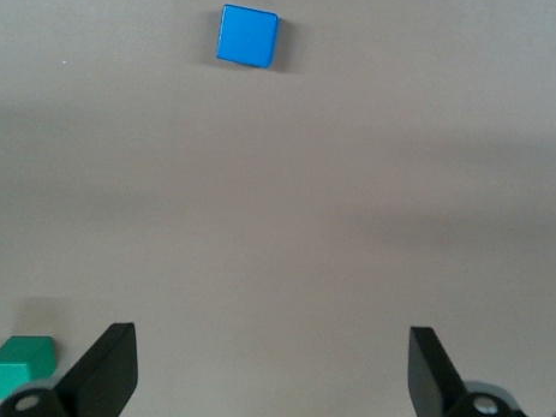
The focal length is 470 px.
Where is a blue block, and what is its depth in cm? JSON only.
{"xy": [247, 29], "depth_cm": 41.9}
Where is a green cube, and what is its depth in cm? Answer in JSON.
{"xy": [23, 359], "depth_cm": 51.6}
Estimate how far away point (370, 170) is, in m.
0.51
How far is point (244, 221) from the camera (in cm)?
52.2
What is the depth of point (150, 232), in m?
0.52
